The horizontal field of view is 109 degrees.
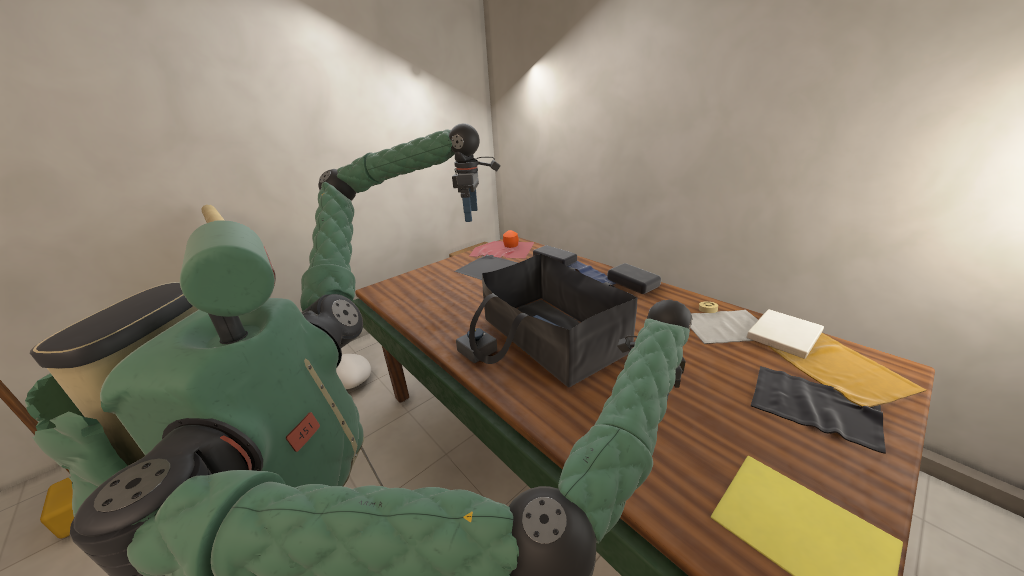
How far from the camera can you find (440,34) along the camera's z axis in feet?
8.270

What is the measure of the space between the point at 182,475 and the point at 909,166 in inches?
89.40

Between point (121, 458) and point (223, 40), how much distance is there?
2057 millimetres

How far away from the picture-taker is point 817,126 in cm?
155.2

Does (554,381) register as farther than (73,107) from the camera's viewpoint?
No

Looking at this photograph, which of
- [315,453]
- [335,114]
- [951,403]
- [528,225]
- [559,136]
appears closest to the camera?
[315,453]

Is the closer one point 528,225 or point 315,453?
point 315,453

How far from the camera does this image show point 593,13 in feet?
6.858

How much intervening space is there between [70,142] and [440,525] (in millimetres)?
2368

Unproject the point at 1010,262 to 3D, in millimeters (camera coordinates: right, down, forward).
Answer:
(1760, -90, 1298)

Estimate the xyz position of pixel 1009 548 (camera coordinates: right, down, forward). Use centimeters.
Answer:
(183.2, 95.9, 135.4)

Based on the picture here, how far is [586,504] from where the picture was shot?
43.7 cm

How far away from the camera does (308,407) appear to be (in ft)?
2.407

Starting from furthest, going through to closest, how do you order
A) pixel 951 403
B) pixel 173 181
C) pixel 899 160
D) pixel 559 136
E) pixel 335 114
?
pixel 559 136 > pixel 335 114 > pixel 173 181 > pixel 951 403 > pixel 899 160

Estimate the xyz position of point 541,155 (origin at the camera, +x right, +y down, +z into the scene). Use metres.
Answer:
(0.220, -0.987, 2.740)

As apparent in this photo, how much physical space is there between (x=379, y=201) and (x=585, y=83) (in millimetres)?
1569

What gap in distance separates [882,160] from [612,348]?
52.84 inches

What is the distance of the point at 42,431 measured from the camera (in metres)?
0.571

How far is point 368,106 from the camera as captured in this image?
92.79 inches

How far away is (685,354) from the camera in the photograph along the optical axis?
1286 mm

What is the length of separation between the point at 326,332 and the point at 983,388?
2.386 metres

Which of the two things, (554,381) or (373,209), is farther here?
(373,209)

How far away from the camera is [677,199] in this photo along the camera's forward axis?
2098 mm
